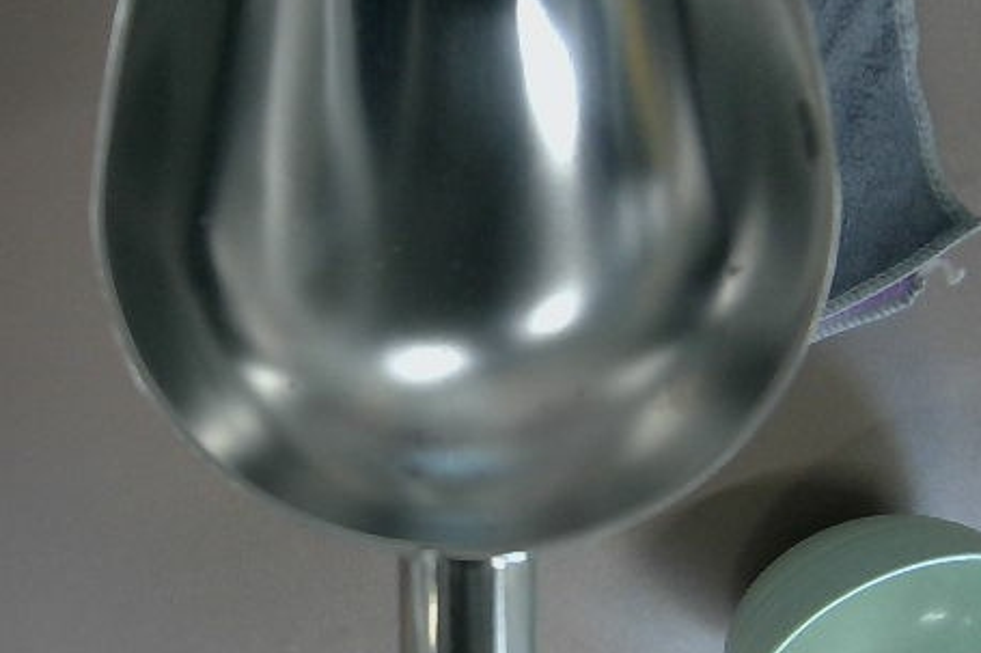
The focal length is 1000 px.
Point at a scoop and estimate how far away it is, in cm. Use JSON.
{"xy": [471, 197], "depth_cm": 12.2}
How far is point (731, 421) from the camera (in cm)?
13.2
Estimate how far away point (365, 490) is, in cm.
12.2
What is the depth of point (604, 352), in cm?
12.4
